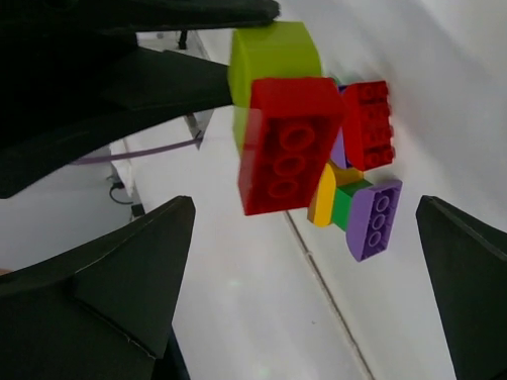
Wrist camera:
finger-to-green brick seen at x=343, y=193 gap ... 6.4 inches
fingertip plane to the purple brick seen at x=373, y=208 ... 3.1 inches
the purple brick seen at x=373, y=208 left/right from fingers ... right 1.9 inches
